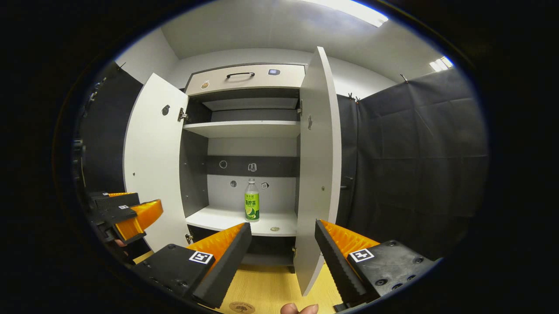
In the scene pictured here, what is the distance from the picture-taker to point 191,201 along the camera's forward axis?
52.1 centimetres

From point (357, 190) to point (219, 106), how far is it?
4.049ft

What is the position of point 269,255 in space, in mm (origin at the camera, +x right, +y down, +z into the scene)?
(-60, 576, 586)

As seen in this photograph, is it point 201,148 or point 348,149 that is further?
point 348,149

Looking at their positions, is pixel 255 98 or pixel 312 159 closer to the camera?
pixel 312 159

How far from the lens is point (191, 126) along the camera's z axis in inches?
17.72

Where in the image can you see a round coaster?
(241, 306)

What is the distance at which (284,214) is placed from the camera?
0.680 metres

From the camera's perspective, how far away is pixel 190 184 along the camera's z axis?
0.523m

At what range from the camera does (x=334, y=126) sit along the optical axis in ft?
0.664

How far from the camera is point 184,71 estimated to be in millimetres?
1239

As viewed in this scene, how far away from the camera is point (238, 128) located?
1.731ft

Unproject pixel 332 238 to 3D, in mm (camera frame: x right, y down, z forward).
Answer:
(44, 75, 95)

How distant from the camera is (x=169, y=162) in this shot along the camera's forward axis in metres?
0.365

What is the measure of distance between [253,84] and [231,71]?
0.140 metres

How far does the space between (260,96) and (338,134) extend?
0.467 meters

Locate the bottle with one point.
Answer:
(252, 200)

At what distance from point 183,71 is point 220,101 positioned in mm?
1713

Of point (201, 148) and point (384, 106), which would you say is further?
point (384, 106)
